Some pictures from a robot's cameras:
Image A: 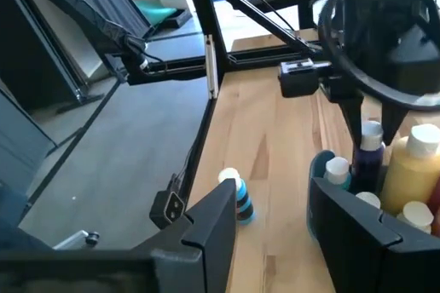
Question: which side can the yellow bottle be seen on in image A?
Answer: right

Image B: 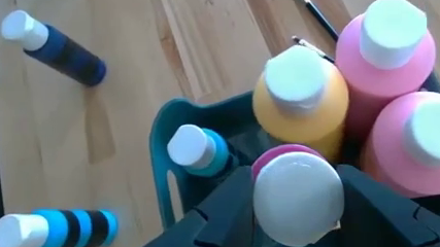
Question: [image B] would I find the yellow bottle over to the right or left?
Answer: right

